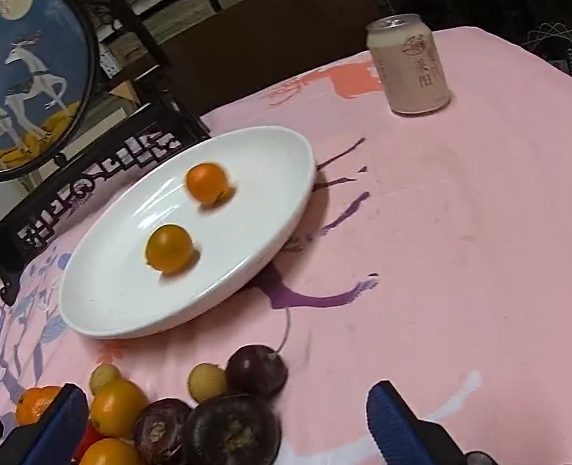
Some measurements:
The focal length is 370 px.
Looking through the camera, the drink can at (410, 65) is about 29.4 cm away.
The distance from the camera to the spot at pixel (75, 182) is 47.0 cm.
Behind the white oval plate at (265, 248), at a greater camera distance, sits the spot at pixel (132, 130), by 25.0 cm.
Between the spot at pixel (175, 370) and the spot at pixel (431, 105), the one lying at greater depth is the spot at pixel (431, 105).
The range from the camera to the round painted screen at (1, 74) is 35.4 cm.
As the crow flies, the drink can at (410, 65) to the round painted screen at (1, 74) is 48.8 cm.
